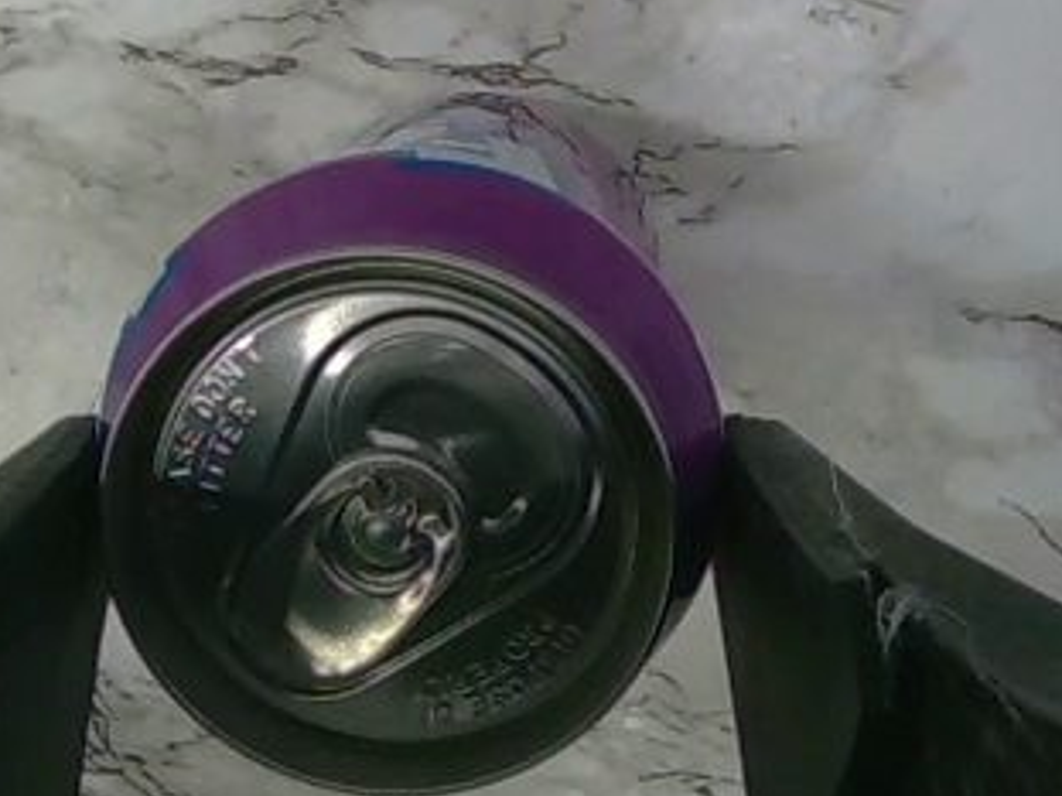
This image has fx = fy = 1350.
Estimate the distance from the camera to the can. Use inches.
about 4.7 in

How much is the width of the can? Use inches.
about 2.3 in

